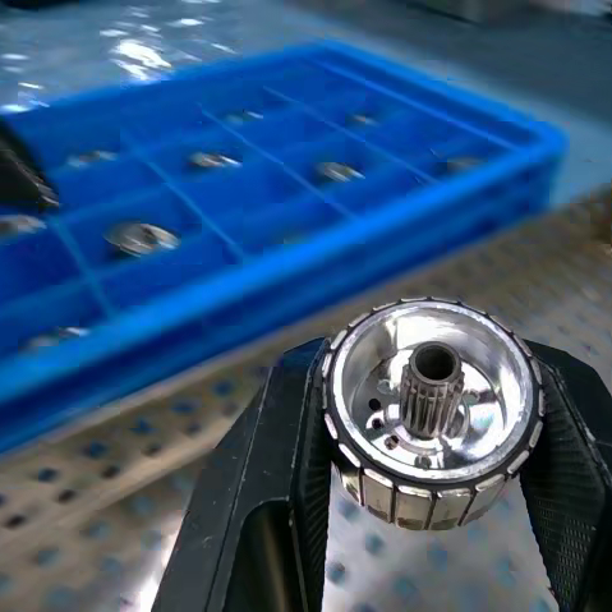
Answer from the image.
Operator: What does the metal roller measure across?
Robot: From the image, the width of the metal roller is estimated at 3.1cm.
